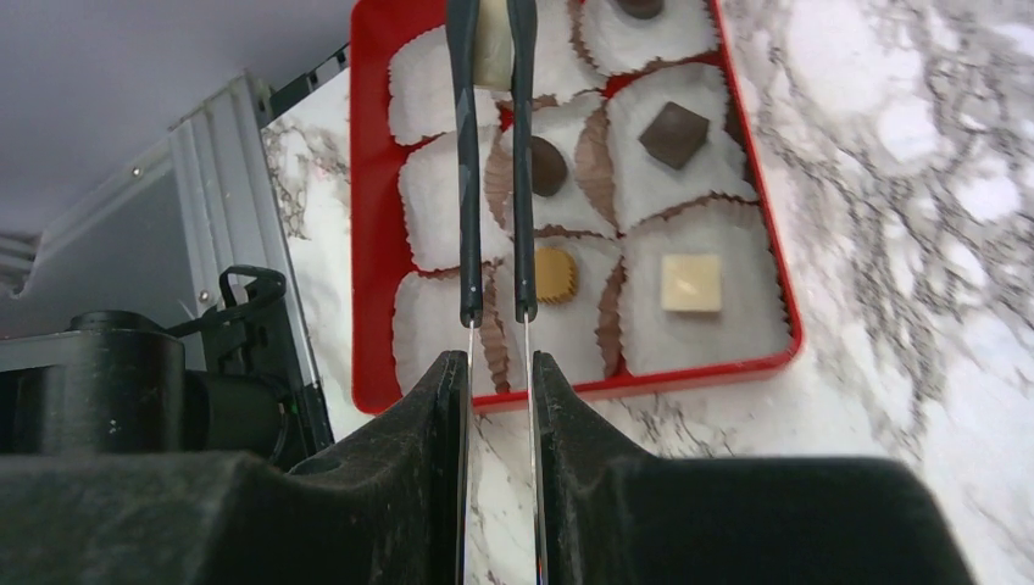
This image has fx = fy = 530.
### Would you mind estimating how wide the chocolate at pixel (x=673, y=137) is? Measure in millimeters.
28 mm

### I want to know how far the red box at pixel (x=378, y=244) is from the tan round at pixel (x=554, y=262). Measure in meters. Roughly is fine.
0.10 m

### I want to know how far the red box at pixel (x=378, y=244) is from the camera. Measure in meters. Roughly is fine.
0.30 m

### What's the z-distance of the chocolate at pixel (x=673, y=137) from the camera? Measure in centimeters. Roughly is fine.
27 cm

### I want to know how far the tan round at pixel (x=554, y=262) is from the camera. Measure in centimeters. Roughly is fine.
27 cm

